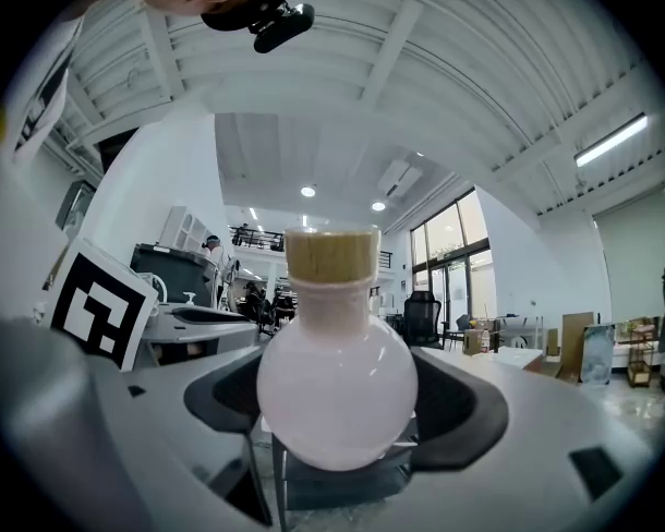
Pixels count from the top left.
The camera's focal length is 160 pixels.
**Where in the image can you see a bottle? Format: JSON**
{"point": [337, 382]}

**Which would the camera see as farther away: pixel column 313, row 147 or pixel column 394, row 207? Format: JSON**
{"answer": "pixel column 394, row 207"}

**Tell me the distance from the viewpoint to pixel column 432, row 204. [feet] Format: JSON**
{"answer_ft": 15.3}

